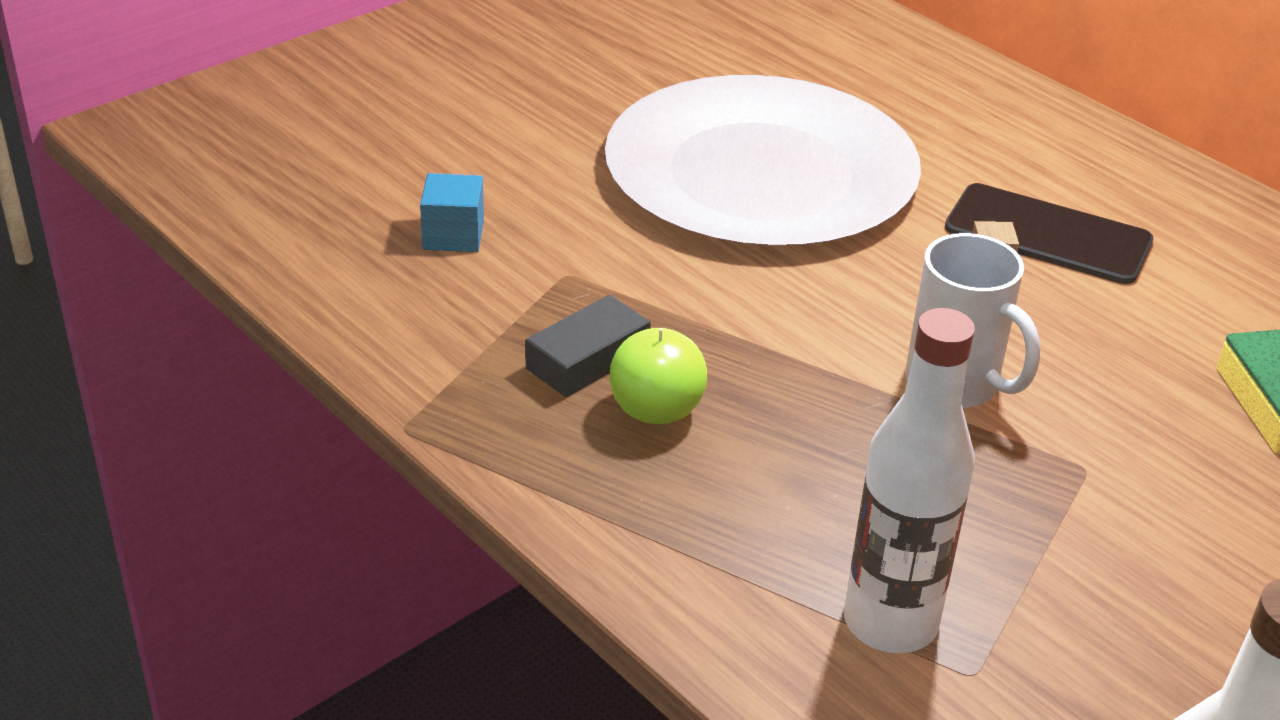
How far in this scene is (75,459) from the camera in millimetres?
2492

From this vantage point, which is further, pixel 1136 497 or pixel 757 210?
pixel 757 210

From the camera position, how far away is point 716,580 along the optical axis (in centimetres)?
108.2

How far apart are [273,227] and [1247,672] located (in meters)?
0.901

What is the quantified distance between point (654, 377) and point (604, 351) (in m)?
0.076

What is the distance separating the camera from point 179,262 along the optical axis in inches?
53.16

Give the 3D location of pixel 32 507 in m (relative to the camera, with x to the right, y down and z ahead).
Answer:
(-0.863, 0.209, 2.412)

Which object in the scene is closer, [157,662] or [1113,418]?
[1113,418]

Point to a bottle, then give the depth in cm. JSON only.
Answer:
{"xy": [914, 496], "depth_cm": 95.7}

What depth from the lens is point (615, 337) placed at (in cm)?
122.4

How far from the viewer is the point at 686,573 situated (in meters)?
1.086

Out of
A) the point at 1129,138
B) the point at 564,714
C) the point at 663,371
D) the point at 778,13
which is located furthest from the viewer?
the point at 564,714

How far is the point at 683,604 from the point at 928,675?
0.157m

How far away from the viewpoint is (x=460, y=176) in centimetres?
135.4

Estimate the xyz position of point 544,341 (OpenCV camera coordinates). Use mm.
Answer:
(-68, -13, 1218)

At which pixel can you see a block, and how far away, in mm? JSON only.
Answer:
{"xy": [582, 345], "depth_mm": 1216}

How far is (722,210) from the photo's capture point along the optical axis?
1.402 m

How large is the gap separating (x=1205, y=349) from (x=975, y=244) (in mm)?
216

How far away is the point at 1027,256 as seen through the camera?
137.3cm
